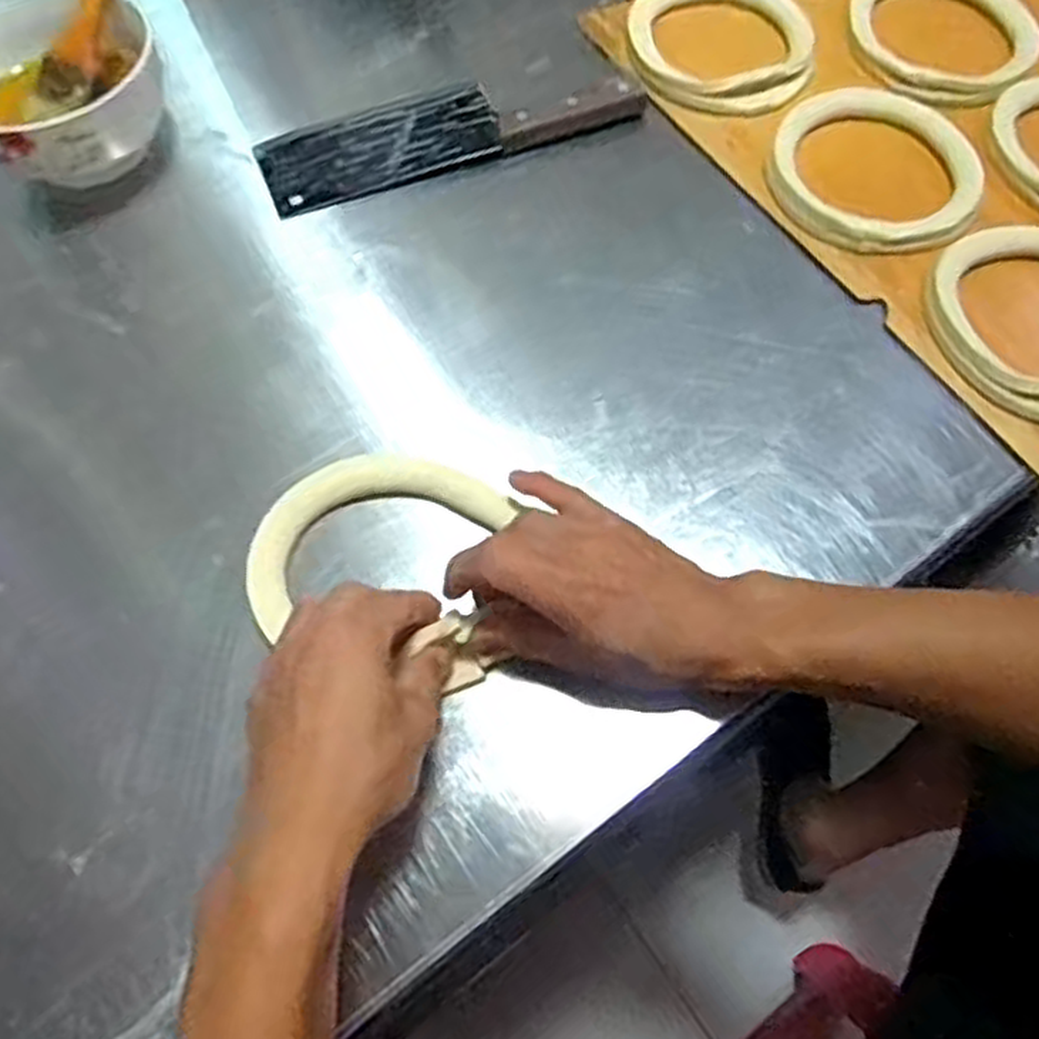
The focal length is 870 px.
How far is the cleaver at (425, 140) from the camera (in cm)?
65.4
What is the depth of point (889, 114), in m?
0.605
